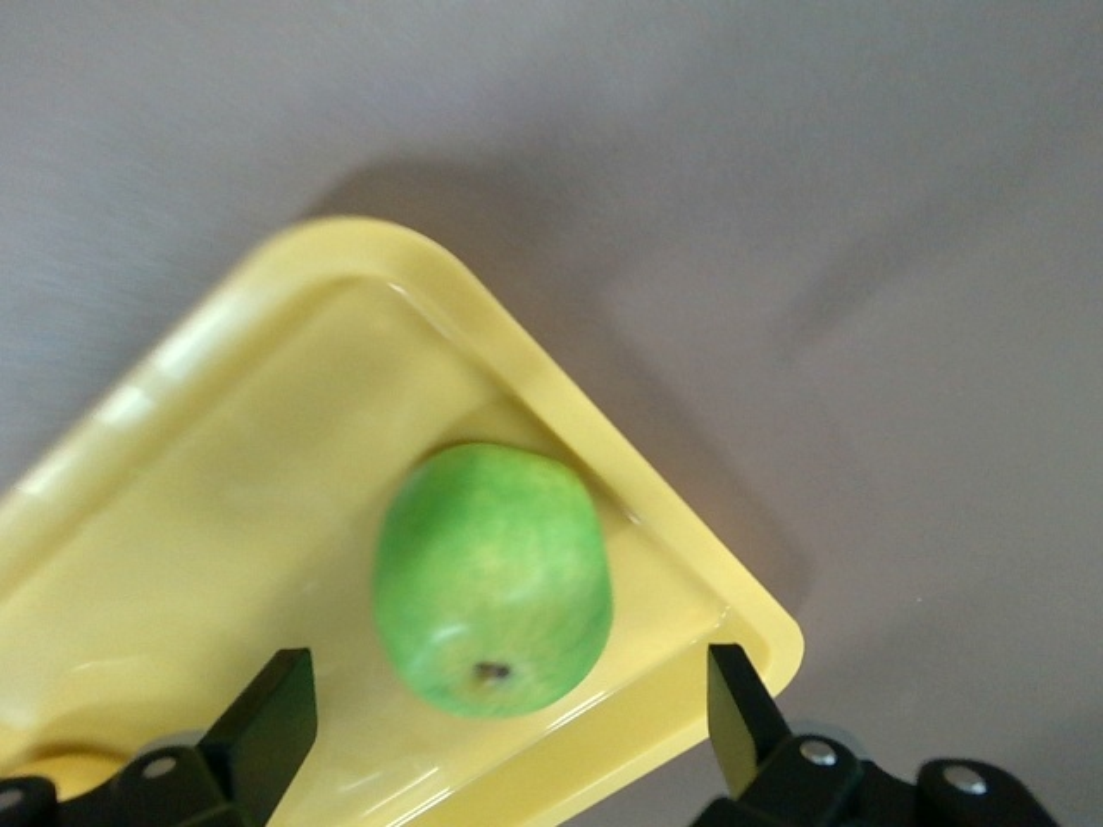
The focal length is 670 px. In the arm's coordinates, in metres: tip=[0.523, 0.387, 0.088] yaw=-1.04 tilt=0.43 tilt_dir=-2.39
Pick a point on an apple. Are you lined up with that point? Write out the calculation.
Apple: pixel (493, 578)
Where the gripper would land: (506, 581)
Error right in the picture ≈ -0.003 m
Error up in the picture ≈ 0.001 m
Picture right, in the arm's axes = (cos(yaw), sin(yaw)) = (cos(-1.04), sin(-1.04)) = (0.506, -0.862)
Picture up, in the arm's axes = (-sin(yaw), cos(yaw)) = (0.862, 0.506)
Move = error right · picture right + error up · picture up = -0.003 · (0.506, -0.862) + 0.001 · (0.862, 0.506) = (-0.001, 0.003) m
Target = tip + move = (0.523, 0.387) + (-0.001, 0.003) = (0.522, 0.390) m
Distance to move = √((-0.001)² + 0.003²) = 0.003 m
Lined up (within 0.02 m)? 0.003 < 0.02, so yes
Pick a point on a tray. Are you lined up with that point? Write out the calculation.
Tray: pixel (207, 362)
Where the gripper would land: (506, 581)
Error right in the picture ≈ -0.077 m
Error up in the picture ≈ 0.056 m
Picture right, in the arm's axes = (cos(yaw), sin(yaw)) = (cos(-1.04), sin(-1.04)) = (0.506, -0.862)
Picture up, in the arm's axes = (-sin(yaw), cos(yaw)) = (0.862, 0.506)
Move = error right · picture right + error up · picture up = -0.077 · (0.506, -0.862) + 0.056 · (0.862, 0.506) = (0.009, 0.095) m
Target = tip + move = (0.523, 0.387) + (0.009, 0.095) = (0.532, 0.482) m
Distance to move = √(0.009² + 0.095²) = 0.095 m
Lined up (within 0.02 m)? 0.095 ≥ 0.02, so no
